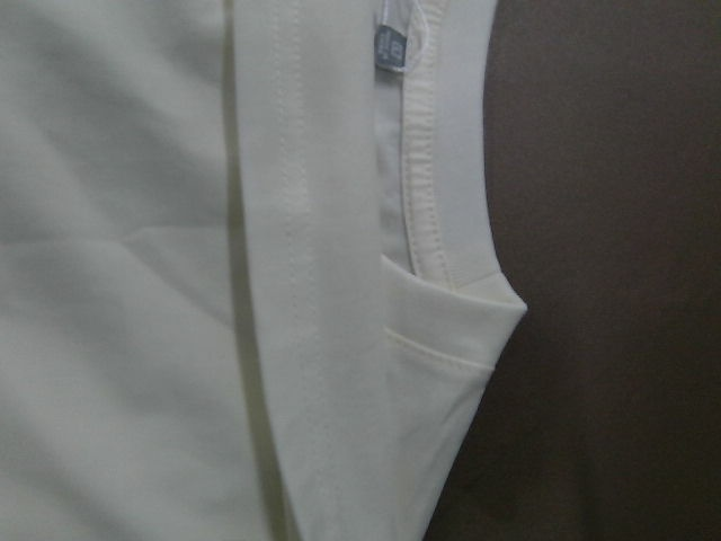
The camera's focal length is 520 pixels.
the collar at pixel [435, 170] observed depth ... 17.0 cm
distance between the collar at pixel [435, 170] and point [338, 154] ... 3.2 cm
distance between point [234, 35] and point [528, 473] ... 17.2 cm
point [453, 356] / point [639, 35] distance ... 13.2 cm
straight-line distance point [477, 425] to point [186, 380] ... 9.3 cm
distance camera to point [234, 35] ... 17.1 cm
